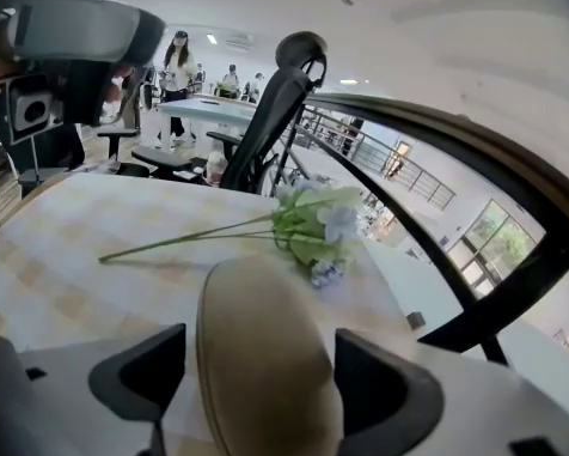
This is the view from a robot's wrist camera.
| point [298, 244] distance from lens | 211 millimeters. |
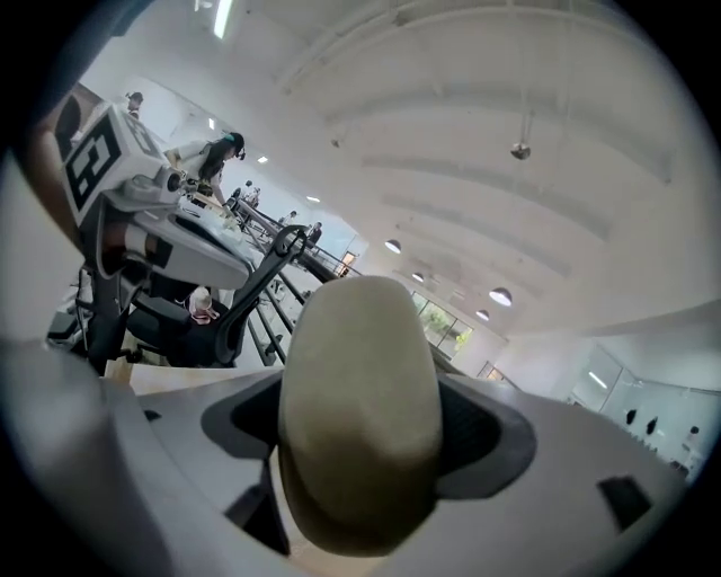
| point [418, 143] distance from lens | 2611 millimeters. |
